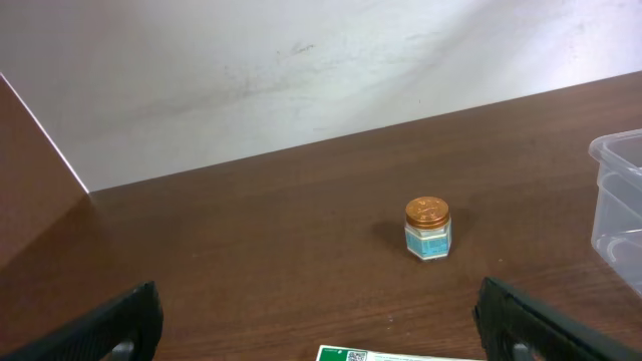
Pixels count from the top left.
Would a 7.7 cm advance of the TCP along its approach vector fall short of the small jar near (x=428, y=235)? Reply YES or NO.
YES
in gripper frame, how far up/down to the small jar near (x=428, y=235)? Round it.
down 0.10 m
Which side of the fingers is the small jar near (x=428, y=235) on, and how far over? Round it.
right 0.10 m
